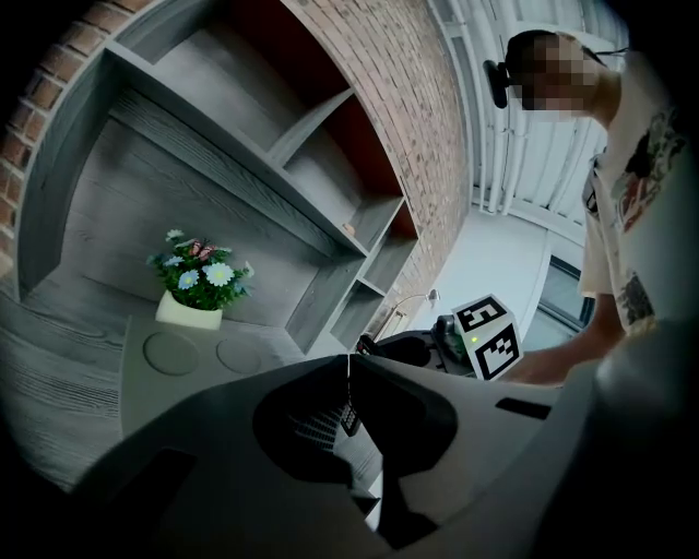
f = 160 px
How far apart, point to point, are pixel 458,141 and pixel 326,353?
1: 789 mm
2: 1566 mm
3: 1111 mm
2
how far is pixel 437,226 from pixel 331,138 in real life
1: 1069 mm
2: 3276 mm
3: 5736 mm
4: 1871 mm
1
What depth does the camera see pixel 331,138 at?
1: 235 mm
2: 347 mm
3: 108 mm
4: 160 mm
2
